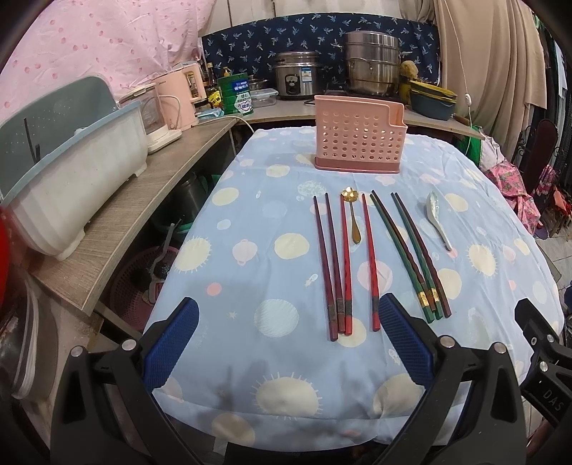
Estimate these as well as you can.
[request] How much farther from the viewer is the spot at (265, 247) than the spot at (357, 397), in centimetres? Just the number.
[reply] 14.3
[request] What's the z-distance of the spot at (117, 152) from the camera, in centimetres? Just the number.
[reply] 33.4
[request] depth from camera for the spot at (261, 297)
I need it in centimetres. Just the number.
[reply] 24.4
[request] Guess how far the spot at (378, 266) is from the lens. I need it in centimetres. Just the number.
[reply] 25.9
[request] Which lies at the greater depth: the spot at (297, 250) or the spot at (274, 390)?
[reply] spot at (297, 250)
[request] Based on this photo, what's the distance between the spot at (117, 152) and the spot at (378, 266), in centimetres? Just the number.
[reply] 51.8
